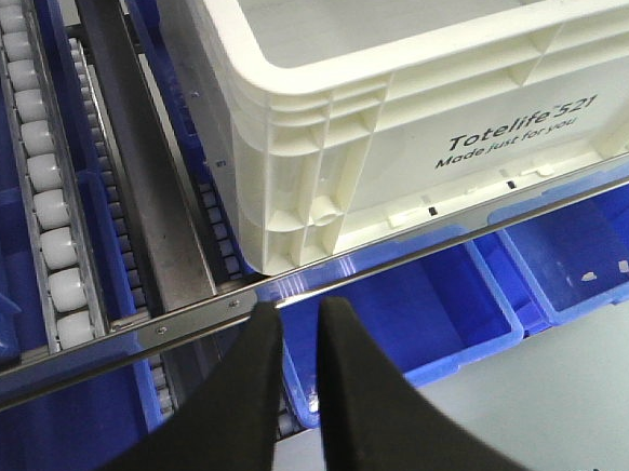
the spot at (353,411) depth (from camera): 3.1in
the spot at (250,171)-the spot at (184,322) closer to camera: the spot at (250,171)
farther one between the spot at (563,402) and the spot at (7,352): the spot at (563,402)
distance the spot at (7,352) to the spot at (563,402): 43.3in
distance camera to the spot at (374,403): 3.1in
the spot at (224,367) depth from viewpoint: 3.5in
